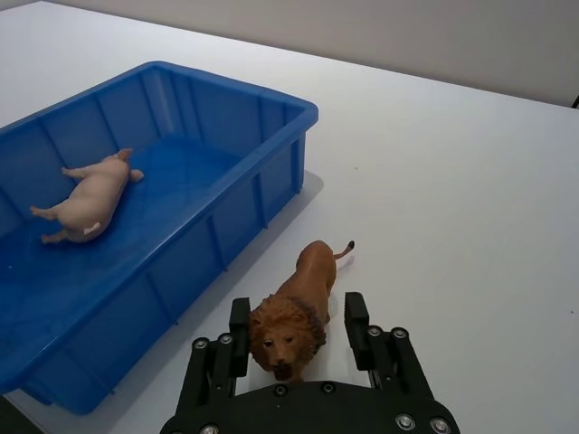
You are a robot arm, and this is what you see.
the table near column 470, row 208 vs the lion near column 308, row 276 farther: The table.
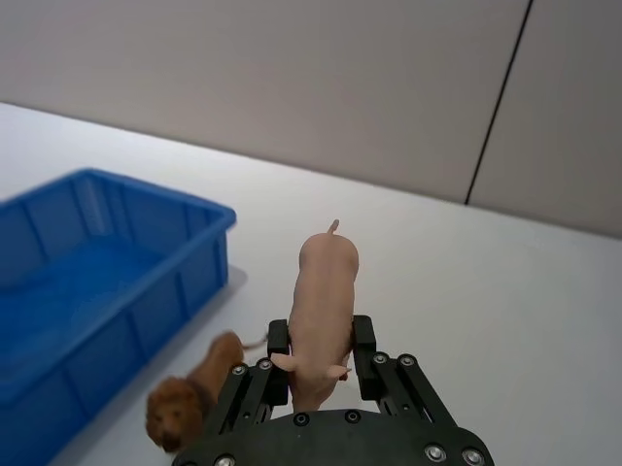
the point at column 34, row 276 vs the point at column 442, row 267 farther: The point at column 442, row 267.
